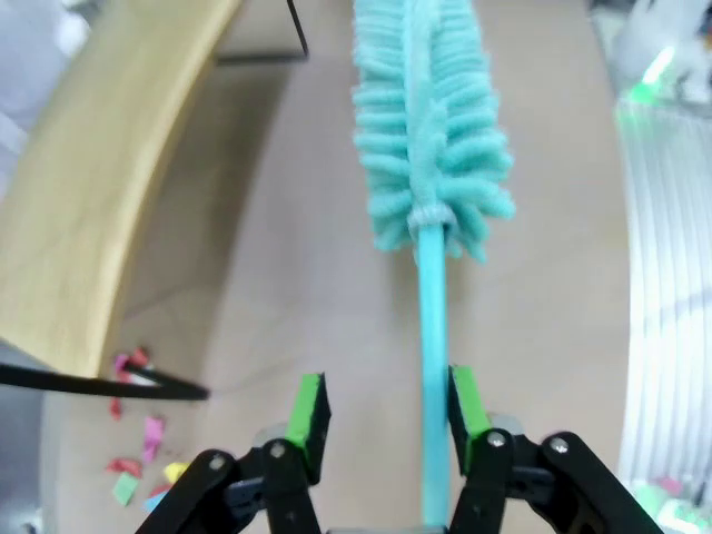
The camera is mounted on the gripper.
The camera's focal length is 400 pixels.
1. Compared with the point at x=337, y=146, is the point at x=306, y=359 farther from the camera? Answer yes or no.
no
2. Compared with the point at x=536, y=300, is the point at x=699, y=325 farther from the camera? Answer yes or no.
yes
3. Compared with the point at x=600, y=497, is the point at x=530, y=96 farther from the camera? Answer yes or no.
yes
